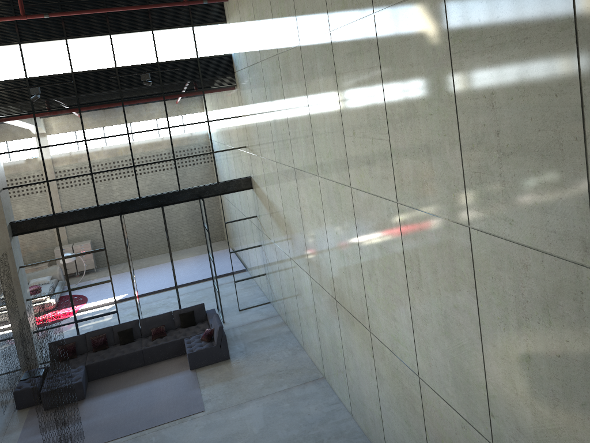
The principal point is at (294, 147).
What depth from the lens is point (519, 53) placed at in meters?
3.86

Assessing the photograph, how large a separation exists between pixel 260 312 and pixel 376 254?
8.38 meters

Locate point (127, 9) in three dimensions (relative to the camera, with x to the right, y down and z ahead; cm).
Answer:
(-422, -347, 1271)

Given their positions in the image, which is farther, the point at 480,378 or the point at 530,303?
the point at 480,378

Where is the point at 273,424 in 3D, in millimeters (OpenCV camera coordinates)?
(-405, 5186, 9487)

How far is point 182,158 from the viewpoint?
14.0m

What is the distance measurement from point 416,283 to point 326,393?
17.6 feet

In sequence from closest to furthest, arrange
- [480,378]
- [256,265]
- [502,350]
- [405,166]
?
[502,350], [480,378], [405,166], [256,265]

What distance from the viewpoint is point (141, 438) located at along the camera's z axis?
9645mm

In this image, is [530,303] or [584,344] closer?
[584,344]

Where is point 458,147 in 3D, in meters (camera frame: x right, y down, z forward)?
(1.56, 0.00, 4.80)

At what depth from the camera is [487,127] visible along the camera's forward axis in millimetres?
4355

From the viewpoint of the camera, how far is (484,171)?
4.49 metres

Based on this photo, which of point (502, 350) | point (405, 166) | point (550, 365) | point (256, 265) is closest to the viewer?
point (550, 365)

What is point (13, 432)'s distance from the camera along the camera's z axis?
34.2 ft

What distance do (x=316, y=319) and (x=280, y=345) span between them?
7.78 ft

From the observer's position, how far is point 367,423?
28.3 ft

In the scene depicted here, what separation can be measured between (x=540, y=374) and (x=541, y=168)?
1.81 metres

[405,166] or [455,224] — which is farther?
[405,166]

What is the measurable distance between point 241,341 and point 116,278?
27.0 ft

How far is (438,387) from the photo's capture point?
599 centimetres

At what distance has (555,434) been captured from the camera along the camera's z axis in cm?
420

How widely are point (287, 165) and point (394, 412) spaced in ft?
16.6
